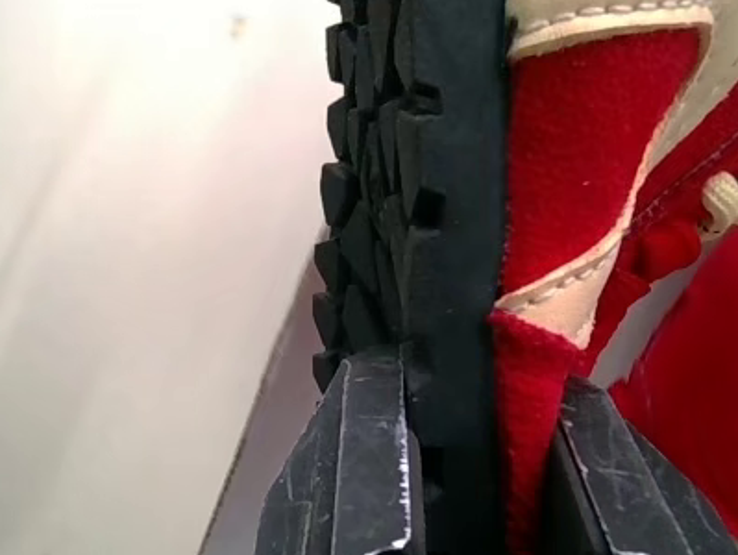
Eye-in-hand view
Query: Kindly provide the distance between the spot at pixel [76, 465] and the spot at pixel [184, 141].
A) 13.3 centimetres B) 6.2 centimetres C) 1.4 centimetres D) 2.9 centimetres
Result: A)
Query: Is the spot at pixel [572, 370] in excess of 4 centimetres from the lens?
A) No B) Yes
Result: B)
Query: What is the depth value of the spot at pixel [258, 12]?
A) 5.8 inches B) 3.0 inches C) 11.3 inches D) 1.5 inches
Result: C)
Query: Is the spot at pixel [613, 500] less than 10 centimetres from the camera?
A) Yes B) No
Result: A)
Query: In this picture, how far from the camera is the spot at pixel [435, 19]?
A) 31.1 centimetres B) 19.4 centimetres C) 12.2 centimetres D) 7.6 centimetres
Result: D)
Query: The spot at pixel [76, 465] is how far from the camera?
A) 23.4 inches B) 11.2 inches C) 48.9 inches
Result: B)
